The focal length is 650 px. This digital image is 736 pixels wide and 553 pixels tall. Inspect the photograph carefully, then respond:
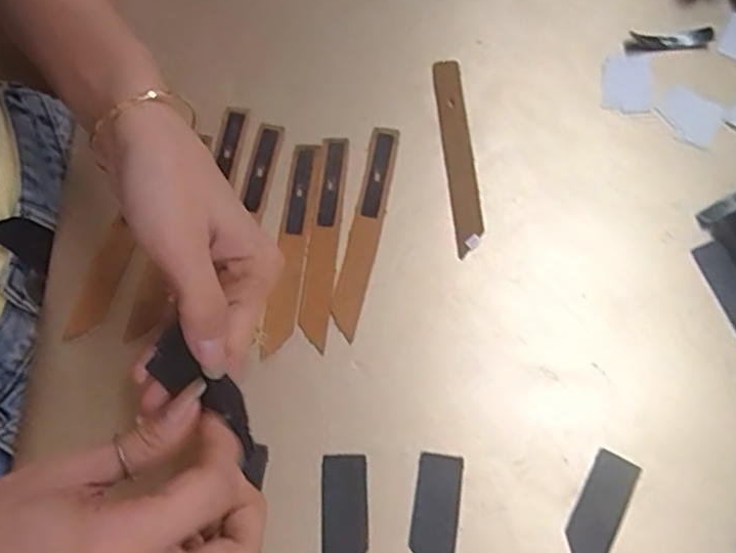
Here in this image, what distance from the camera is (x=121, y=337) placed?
1.150ft

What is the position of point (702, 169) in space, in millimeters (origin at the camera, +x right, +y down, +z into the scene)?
(196, -63, 385)

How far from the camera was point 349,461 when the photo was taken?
333 mm

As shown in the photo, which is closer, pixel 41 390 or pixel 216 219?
pixel 216 219

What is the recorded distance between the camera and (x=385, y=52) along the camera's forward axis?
1.360 ft

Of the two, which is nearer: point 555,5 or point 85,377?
point 85,377

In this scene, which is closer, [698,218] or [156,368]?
[156,368]

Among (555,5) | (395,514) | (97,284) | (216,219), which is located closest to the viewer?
(216,219)

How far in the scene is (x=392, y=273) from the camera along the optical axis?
14.33 inches

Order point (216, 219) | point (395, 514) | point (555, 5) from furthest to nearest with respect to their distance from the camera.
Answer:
1. point (555, 5)
2. point (395, 514)
3. point (216, 219)

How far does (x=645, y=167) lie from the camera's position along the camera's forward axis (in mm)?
388

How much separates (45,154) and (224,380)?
0.835ft

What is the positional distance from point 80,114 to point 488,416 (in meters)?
0.250

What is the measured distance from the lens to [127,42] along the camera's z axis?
0.308 metres

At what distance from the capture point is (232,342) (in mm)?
284

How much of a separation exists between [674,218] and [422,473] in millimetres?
204

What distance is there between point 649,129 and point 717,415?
0.170 m

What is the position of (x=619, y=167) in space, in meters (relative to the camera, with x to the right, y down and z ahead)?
(0.149, -0.065, 0.389)

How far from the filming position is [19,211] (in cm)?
39.3

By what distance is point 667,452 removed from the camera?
334 mm

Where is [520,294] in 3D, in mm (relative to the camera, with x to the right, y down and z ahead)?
(84, 10, 360)

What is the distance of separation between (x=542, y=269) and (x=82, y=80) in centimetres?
25.3
